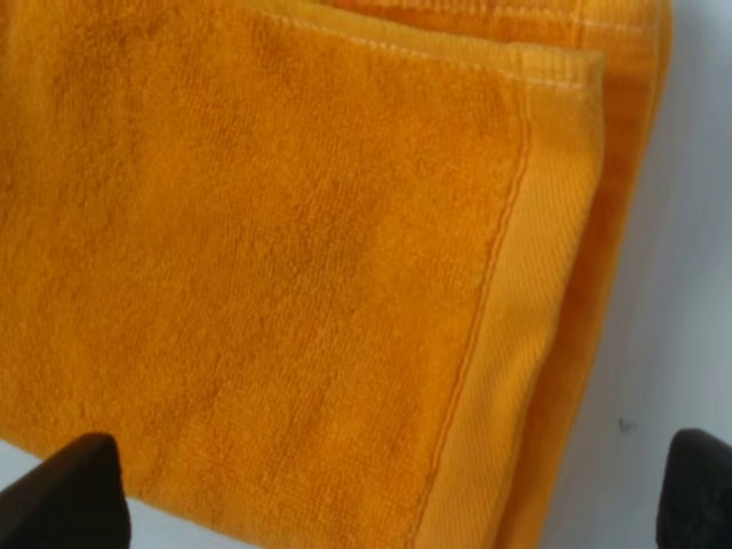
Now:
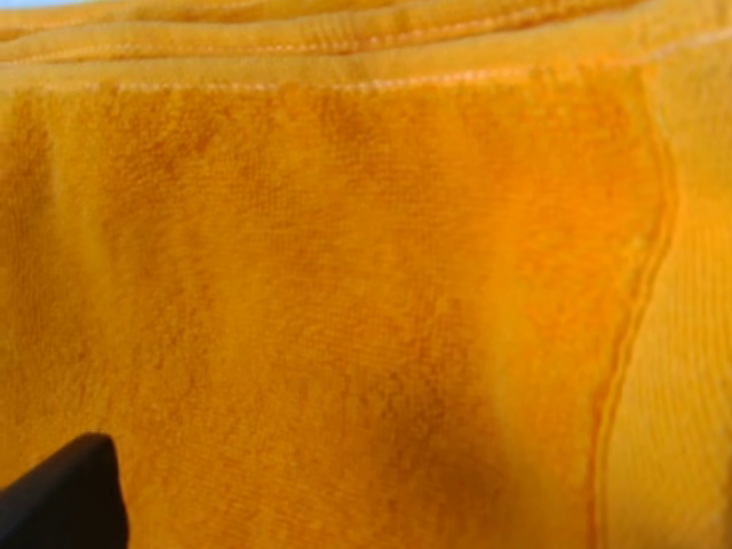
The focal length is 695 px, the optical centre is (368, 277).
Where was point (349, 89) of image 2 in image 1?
[274, 19]
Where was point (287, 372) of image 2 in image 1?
[195, 221]
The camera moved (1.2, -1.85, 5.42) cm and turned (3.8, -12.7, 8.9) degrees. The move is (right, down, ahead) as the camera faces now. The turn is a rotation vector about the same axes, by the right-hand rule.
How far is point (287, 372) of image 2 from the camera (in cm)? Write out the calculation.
Same point in image 1: (195, 221)
Lens distortion: small
Without the rotation = (195, 221) rotated by (-3.8, 12.7, -8.9) degrees = (349, 283)
Shift in y = 283 - 372 = -89 px
Pixels from centre = 283 - 277 = 6 px
Depth = (focal length * move down - pixels from centre * move ahead) / shift = (695 * (-1.85) - 6 * 5.42) / (-89) = (-1285.75 - 32.52) / (-89) = -1318.27 / (-89) = 14.8 cm
